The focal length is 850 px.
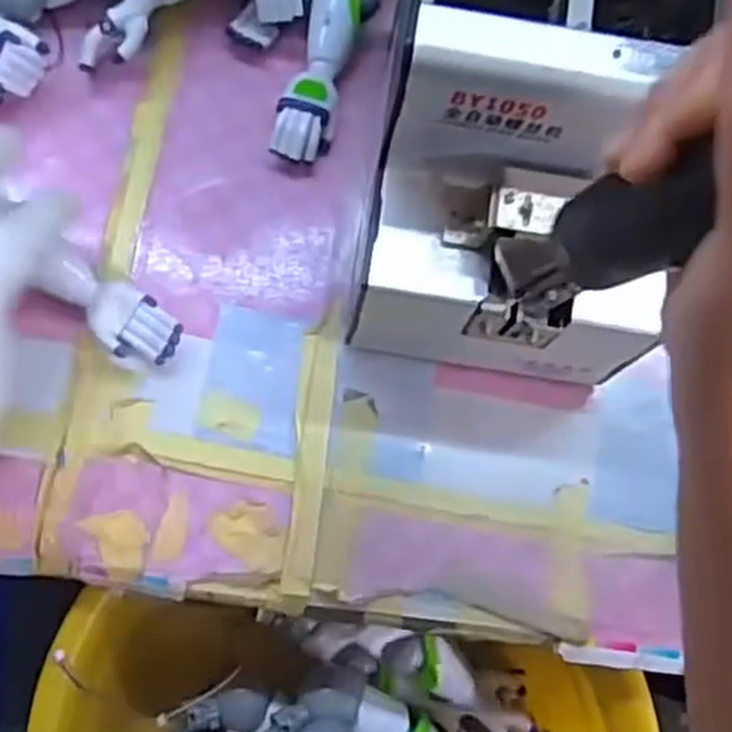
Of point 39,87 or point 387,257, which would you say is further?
point 39,87

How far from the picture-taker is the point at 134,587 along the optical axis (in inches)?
14.99

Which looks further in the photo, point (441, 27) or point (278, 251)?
point (278, 251)

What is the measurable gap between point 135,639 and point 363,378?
206 mm

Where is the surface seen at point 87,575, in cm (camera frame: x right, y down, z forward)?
(-12.8, 9.6, 37.8)

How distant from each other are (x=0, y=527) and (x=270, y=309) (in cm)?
16.2

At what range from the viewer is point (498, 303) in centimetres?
35.2

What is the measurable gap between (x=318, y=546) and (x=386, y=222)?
0.148 m

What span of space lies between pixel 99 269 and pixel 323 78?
0.146 metres

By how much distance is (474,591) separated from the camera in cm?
39.1

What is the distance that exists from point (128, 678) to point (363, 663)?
5.27 inches

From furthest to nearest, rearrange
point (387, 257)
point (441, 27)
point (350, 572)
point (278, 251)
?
1. point (278, 251)
2. point (350, 572)
3. point (387, 257)
4. point (441, 27)

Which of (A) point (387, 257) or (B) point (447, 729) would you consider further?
(B) point (447, 729)

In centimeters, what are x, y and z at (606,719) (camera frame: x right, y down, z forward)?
(12.4, 18.2, 43.2)

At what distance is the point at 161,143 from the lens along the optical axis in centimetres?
43.4

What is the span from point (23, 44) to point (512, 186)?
243 millimetres

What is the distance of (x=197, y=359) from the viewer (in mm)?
405

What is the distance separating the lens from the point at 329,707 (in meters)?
0.444

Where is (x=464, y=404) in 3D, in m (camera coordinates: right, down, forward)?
(0.048, 0.019, 0.418)

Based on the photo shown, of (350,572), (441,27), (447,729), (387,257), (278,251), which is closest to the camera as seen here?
(441,27)

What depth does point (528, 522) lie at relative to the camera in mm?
406

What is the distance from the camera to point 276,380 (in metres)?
0.408

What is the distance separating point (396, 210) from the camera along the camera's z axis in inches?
13.94
